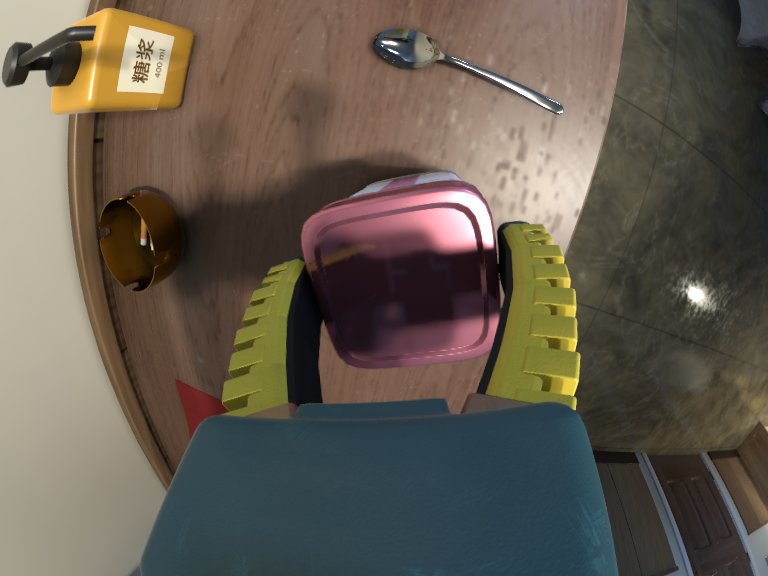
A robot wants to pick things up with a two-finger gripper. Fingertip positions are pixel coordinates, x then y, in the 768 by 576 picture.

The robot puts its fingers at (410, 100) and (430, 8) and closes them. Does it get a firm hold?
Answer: Yes

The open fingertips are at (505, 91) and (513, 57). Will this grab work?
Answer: No

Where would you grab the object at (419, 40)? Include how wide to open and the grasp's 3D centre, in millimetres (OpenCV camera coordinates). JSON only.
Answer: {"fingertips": [[453, 83], [461, 49]], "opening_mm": 28, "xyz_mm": [50, -150, 176]}

